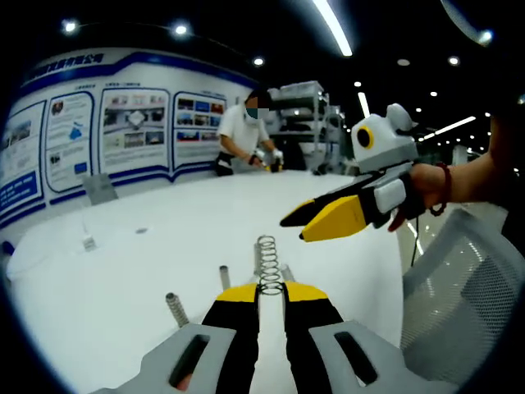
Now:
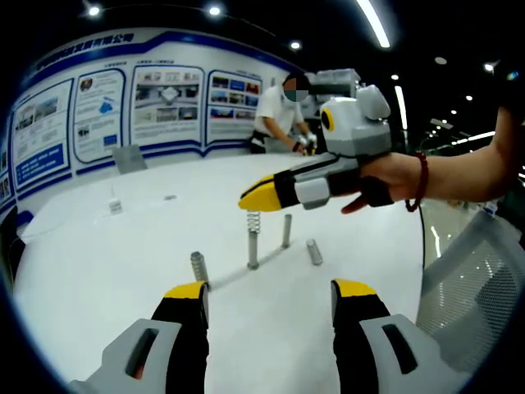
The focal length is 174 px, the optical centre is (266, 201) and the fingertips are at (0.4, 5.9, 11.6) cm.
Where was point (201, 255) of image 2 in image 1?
[175, 296]
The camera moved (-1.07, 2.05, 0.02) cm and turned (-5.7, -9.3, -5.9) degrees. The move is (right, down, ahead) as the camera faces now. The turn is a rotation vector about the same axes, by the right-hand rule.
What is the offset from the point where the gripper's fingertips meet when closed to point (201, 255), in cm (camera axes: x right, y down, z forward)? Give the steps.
Match in image 1: (175, 296)
Lens distortion: too large to triangulate
Depth: about 17.4 cm
Right of the camera: about -7.1 cm
Down from the camera: about 5.9 cm
Offset = (right, down, depth) - fingertips = (-7.1, 5.9, 17.4) - (0.4, 5.9, 11.6) = (-7.5, 0.0, 5.8) cm
Between the fingers? no
